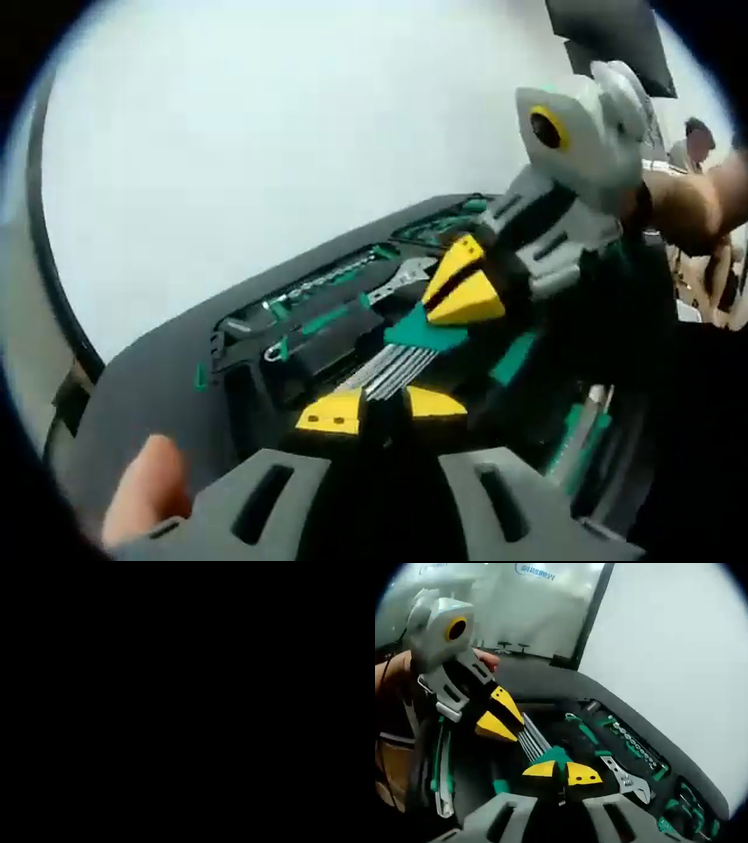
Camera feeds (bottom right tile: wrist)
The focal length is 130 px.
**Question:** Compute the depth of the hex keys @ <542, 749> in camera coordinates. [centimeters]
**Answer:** Roughly 15.0 cm.

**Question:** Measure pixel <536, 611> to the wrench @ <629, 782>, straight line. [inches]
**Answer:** Around 32.5 in.

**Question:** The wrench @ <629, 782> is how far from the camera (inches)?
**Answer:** 5.3 in, roughly.

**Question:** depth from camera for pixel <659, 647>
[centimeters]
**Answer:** Its depth is about 40.4 cm.

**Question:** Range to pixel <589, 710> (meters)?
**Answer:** Somewhere near 0.291 m.

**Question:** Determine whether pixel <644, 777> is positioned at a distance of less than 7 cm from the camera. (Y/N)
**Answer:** N

